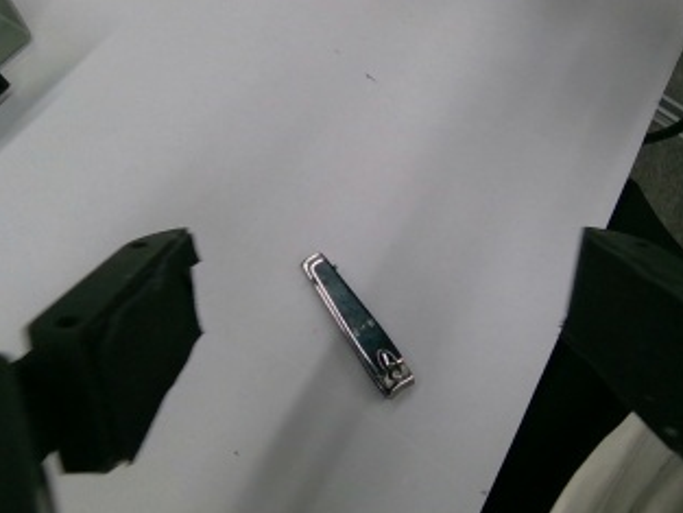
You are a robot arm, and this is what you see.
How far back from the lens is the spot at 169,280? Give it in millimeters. 92 mm
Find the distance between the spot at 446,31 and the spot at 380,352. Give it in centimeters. 15.6 cm
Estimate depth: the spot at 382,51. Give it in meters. 0.214 m
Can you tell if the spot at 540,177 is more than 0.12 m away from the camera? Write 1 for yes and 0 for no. 1
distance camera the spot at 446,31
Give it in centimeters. 22.3 cm
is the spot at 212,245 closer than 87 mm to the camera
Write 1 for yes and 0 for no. 0
